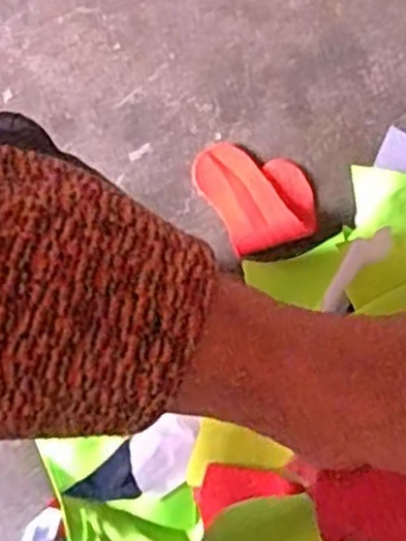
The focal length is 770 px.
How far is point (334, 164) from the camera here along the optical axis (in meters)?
0.74

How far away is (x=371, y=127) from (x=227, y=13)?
0.627 feet

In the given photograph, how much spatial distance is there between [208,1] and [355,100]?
18.7 cm

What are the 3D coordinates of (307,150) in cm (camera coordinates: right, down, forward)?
(10.4, -12.0, 74.9)

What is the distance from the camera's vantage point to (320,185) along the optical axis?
0.74 meters

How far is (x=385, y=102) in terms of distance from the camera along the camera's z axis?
2.441 ft

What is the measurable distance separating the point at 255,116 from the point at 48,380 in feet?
1.84

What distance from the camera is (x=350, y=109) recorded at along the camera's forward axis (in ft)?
2.46

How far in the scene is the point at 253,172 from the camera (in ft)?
2.44

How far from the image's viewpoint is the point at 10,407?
250 millimetres

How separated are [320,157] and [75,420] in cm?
53.5

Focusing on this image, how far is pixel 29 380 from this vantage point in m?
0.24

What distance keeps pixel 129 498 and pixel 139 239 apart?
49.8cm

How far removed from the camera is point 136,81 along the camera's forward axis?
2.563 feet

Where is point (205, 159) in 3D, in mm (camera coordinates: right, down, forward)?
(3, -110, 752)

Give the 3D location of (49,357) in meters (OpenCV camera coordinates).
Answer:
(-0.044, 0.025, 0.238)

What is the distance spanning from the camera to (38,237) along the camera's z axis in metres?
0.24

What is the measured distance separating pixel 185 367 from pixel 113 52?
61.3 centimetres
